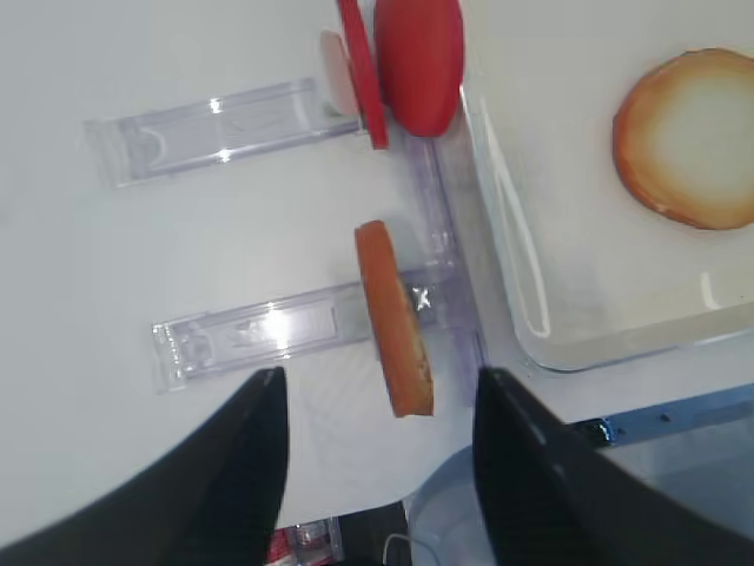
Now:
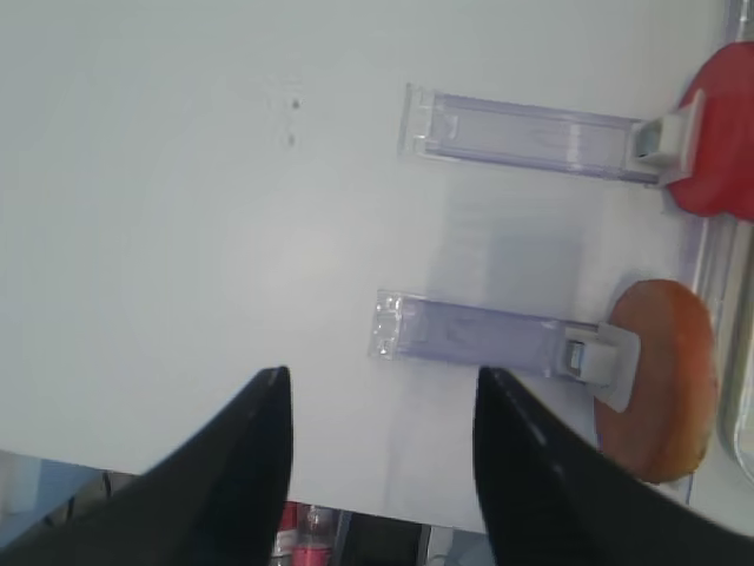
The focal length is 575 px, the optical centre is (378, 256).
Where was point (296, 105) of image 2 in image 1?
out of view
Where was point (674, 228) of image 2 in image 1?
[397, 162]
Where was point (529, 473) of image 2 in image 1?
on the gripper
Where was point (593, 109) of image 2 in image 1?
[277, 78]
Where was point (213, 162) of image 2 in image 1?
out of view
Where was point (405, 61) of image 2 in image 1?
[80, 99]
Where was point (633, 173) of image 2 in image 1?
[336, 127]
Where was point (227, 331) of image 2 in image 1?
[18, 427]
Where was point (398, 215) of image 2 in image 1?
[136, 249]
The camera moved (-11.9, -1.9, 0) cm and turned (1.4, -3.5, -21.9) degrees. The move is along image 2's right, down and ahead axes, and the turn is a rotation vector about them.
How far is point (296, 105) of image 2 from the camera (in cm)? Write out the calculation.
Same point in image 1: out of view, so can't triangulate
Estimated depth ≈ 33.7 cm
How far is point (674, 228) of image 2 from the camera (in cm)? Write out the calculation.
Same point in image 1: (397, 162)
Lens distortion: small
Corrected for the turn = (397, 162) rotated by (-1.4, 3.5, 21.9) degrees = (462, 196)
Disparity in x = 462 − 674 = -212 px
Pixels from centre = 462 − 378 = 84 px
Depth = (focal length × move right − pixels from centre × move ahead) / disparity = (575 × (-11.9) − 84 × 0) / (-212) = (-6842.5 − 0) / (-212) = -6842.5 / (-212) = 32.3 cm
